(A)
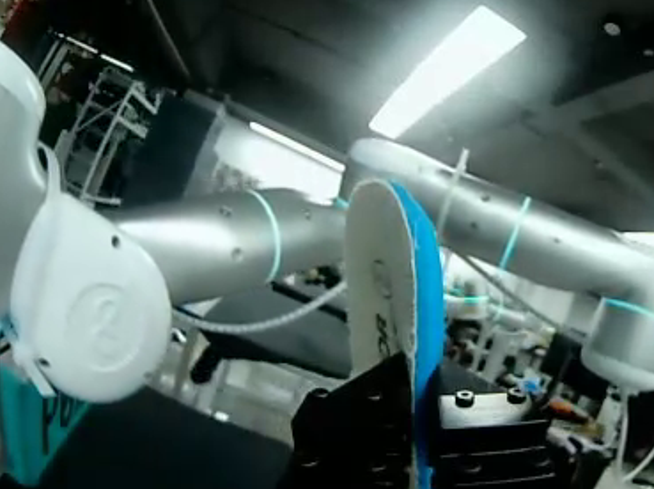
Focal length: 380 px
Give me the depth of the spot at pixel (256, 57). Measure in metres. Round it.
about 3.8 meters
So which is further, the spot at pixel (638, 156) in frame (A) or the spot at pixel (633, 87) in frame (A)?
the spot at pixel (638, 156) in frame (A)
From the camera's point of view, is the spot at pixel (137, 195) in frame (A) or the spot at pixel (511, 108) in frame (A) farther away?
the spot at pixel (511, 108) in frame (A)
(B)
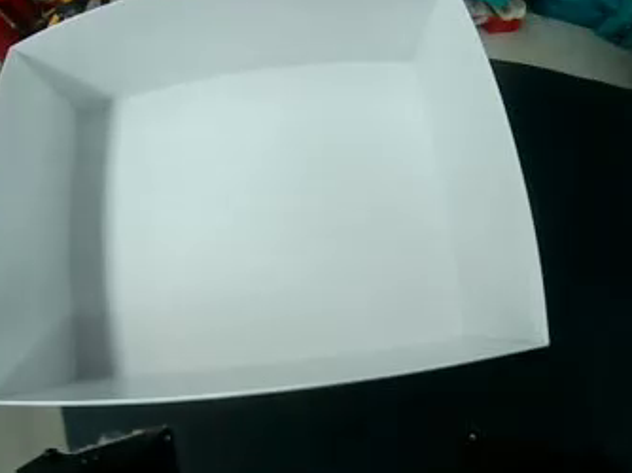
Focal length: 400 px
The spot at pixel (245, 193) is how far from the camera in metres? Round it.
about 0.4 meters
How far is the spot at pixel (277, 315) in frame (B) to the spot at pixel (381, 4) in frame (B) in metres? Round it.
about 0.3 meters
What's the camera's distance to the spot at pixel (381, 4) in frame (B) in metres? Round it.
about 0.3 meters
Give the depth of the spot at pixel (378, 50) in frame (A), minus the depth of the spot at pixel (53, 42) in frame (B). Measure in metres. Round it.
2.5 meters
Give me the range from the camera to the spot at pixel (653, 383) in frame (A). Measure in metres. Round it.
about 0.3 meters
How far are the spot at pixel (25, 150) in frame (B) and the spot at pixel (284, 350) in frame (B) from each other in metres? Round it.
about 0.3 meters
